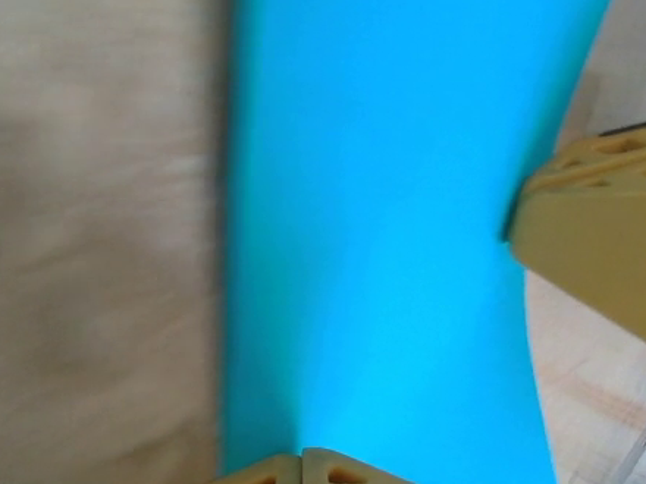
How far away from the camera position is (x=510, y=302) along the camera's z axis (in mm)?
146

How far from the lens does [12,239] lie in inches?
1.86

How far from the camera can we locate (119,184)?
5.3 cm

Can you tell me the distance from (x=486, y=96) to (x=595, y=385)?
0.234 metres

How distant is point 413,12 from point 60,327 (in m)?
0.059

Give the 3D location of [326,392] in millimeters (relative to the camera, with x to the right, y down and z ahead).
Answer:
(1, 25, 93)

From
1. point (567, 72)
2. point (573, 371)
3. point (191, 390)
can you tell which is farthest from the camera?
point (573, 371)

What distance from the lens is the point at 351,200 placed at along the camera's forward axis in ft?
0.265

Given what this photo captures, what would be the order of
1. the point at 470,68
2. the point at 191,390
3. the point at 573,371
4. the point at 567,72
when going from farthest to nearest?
the point at 573,371 → the point at 567,72 → the point at 470,68 → the point at 191,390

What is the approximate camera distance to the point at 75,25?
46 mm

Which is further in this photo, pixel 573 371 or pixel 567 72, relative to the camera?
pixel 573 371

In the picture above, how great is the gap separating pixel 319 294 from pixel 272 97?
30mm

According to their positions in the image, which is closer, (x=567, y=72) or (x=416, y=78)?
(x=416, y=78)

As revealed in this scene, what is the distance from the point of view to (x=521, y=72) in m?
0.108

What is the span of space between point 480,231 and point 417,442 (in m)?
0.050

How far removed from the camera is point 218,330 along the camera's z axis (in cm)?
7.0

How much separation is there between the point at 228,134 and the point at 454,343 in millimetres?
84

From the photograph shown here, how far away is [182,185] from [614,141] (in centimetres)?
11.6

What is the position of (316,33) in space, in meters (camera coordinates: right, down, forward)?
(-0.001, -0.023, 0.065)

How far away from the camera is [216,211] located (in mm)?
64

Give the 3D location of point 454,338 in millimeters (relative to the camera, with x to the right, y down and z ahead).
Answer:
(29, 21, 126)

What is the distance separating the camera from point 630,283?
11.2 cm
